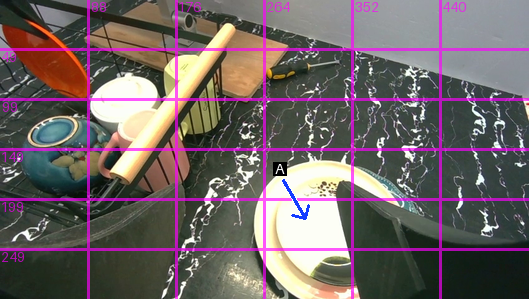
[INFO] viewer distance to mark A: 37.6 cm
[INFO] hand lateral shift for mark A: right 6.0 cm
